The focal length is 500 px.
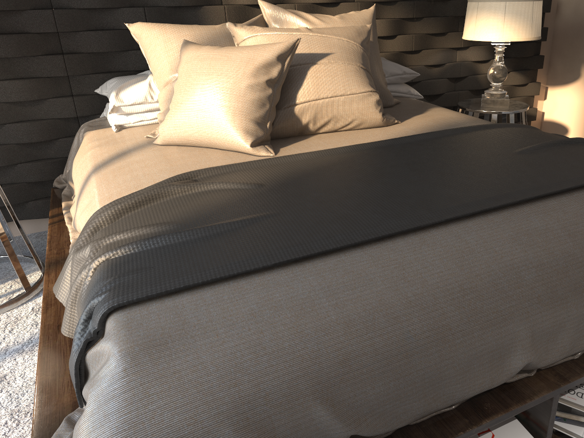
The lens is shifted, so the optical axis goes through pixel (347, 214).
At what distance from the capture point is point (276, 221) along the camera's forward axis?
4.04 ft

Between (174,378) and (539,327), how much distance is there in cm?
79

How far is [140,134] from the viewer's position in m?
2.11

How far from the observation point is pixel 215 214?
4.20 ft

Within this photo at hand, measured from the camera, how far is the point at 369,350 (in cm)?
98

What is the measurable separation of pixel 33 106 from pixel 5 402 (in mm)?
1492

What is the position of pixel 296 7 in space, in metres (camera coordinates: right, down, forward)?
(-0.28, -1.16, 2.81)

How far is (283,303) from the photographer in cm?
100

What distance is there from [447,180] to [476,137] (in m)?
0.48

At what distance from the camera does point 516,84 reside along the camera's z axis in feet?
12.3

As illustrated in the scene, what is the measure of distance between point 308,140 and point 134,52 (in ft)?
3.97

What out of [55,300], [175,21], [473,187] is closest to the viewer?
[473,187]

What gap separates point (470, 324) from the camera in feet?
3.51

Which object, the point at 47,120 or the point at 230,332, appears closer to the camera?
the point at 230,332

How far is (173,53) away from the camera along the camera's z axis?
80.9 inches

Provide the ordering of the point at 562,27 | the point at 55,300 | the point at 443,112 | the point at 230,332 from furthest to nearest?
the point at 562,27
the point at 443,112
the point at 55,300
the point at 230,332

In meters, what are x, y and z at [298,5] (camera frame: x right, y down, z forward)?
(-0.27, -1.17, 2.81)

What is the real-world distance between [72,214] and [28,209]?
2.40 feet

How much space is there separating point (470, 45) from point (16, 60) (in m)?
2.69

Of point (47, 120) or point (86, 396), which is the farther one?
point (47, 120)

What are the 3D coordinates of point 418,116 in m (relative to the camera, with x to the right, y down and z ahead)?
(0.32, -0.44, 2.27)

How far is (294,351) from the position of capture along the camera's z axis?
0.94 meters

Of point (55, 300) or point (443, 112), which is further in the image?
point (443, 112)
